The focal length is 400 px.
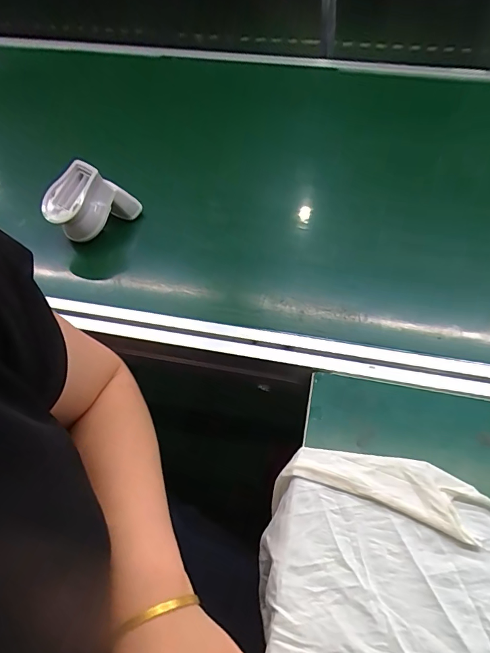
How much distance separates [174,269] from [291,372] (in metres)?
0.833

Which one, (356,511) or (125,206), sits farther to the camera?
(125,206)

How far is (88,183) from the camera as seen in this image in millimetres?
533

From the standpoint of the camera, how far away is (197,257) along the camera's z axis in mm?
1149

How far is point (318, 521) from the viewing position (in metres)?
0.328

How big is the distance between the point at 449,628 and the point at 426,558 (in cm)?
4.5

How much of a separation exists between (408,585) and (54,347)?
322 millimetres

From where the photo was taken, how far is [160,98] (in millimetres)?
1027

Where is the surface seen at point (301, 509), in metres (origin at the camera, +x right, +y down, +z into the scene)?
(0.048, 0.157, 0.336)

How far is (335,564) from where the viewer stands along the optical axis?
309 millimetres

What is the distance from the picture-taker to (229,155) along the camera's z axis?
1.125 metres

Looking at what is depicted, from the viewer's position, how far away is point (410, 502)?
0.331m

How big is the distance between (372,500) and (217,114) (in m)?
1.030

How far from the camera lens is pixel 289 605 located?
29.3cm

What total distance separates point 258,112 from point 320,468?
3.080 feet

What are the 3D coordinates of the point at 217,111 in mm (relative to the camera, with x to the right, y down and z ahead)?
(-71, -559, 1064)

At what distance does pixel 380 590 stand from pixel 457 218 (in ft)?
4.111

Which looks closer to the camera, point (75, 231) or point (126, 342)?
point (126, 342)

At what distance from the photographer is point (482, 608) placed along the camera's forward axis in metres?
0.287

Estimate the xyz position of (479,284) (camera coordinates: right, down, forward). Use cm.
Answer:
(94.4, -16.9, 160.9)

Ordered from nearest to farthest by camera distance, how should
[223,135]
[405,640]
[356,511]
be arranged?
1. [405,640]
2. [356,511]
3. [223,135]

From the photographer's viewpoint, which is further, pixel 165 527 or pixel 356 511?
pixel 356 511

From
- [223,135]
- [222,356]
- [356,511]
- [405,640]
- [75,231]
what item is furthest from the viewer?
[223,135]
